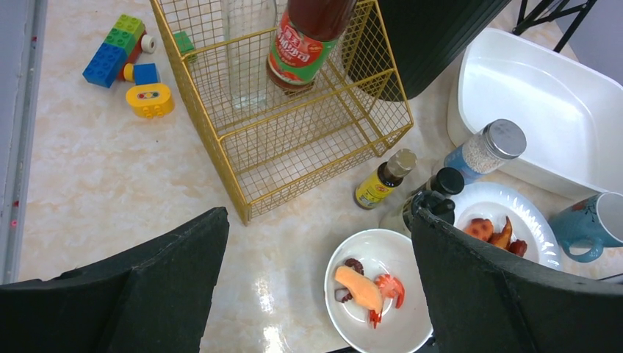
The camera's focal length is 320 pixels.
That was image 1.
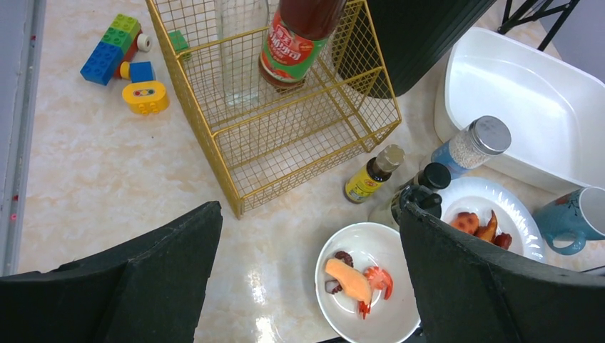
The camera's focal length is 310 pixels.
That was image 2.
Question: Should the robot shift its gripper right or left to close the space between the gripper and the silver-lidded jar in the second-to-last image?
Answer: Right

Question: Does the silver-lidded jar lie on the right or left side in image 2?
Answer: Right

